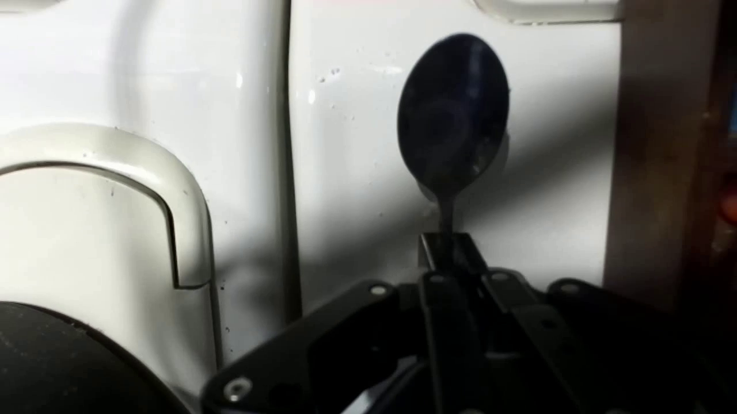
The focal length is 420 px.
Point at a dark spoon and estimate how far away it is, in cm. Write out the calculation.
Position in the image: (454, 115)
Endpoints: (399, 102), (495, 155)
Span in pixels = √((495 − 399)² + (155 − 102)²) = 110 px
True span ≈ 4.0 cm
Distance from the camera = focal length × true span ÷ span in pixels = 420 × 4.0 ÷ 110 = 15.3 cm
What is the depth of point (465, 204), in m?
0.185
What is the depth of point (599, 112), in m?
0.179
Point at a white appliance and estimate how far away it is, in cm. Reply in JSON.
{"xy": [357, 172], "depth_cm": 18.1}
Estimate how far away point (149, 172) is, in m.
0.171
